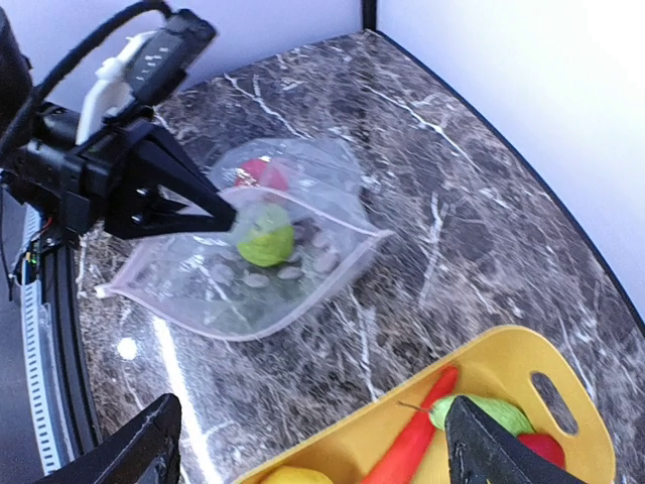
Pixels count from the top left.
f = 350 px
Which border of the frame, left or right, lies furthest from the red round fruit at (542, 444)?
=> left
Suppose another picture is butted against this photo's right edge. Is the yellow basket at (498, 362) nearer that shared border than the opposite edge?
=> yes
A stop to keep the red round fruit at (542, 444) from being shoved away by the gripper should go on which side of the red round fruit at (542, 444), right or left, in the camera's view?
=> right
